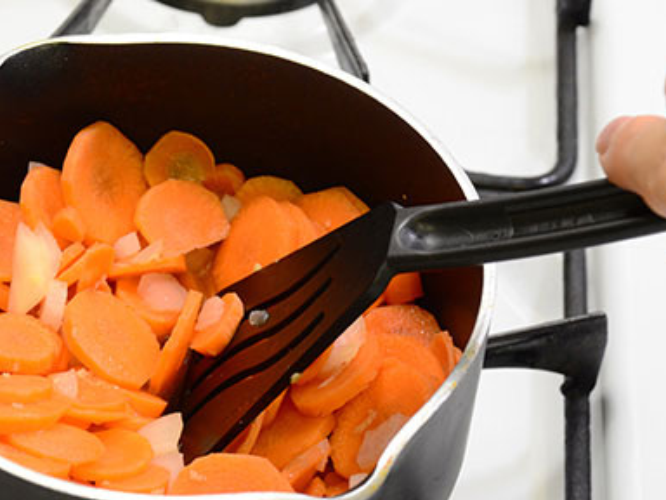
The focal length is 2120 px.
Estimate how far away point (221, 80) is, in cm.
63.1
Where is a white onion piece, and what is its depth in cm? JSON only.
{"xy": [32, 268], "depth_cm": 61.7}
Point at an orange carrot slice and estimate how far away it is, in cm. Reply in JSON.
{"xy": [228, 476], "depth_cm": 55.1}
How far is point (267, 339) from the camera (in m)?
0.589
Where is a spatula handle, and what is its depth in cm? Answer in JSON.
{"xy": [519, 224], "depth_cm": 52.0}
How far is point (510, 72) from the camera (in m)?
0.767
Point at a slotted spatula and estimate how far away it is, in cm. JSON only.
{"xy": [366, 269], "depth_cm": 55.1}
